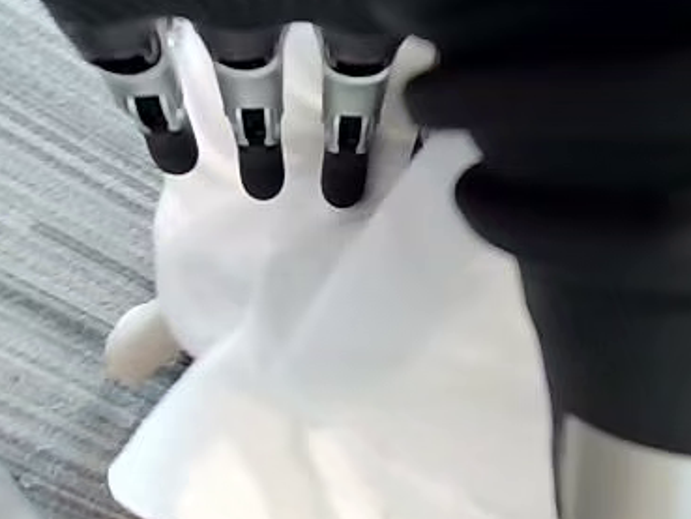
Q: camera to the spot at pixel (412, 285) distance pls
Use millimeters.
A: 145
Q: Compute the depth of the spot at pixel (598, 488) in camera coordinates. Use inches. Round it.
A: 3
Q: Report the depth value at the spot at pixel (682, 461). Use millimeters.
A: 65
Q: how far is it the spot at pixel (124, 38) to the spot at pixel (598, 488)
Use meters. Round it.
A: 0.11
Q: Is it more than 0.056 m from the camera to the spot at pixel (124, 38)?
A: Yes.
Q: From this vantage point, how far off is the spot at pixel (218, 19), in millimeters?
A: 78
